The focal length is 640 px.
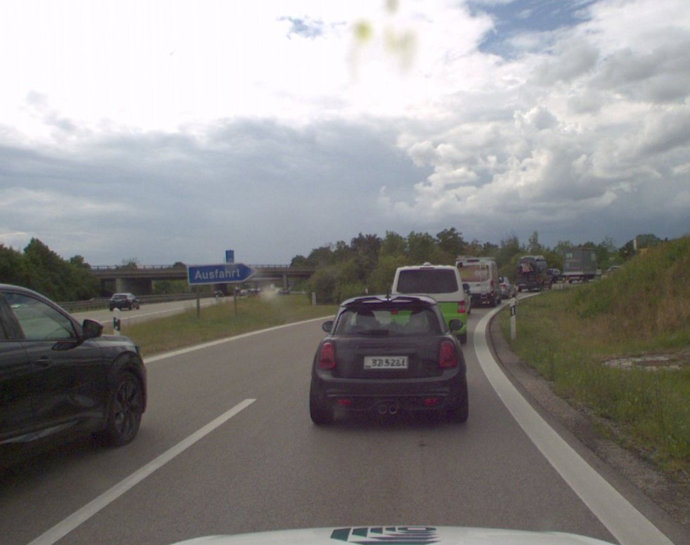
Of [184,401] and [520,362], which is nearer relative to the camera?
[184,401]

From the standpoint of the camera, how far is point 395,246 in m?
77.7

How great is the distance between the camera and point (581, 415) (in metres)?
7.50

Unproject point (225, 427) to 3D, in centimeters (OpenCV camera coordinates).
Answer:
(-128, 167, 707)

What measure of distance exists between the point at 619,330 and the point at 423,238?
2417 inches

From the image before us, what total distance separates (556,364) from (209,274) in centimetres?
2459

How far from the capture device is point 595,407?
7.48 m

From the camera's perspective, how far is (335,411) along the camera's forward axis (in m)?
6.97

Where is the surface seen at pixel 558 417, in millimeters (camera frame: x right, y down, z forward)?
(2548, 1692, 7509)

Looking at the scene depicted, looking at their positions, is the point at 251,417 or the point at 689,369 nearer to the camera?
the point at 251,417

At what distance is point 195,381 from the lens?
10.5 metres

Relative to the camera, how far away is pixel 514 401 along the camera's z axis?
26.6 feet

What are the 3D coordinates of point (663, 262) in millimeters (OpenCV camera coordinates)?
(11278, -332, 22198)

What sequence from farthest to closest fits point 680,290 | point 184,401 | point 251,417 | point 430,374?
1. point 680,290
2. point 184,401
3. point 251,417
4. point 430,374

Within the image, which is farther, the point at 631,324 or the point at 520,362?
the point at 631,324

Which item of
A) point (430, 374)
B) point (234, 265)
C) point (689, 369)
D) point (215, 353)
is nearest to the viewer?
point (430, 374)

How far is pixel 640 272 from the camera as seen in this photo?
24.3 m

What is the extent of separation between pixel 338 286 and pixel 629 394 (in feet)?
175

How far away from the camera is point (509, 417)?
7.23 metres

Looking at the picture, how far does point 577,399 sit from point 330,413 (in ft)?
11.4

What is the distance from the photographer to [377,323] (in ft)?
28.2

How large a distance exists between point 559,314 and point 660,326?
12646 millimetres

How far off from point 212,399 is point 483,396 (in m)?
3.67
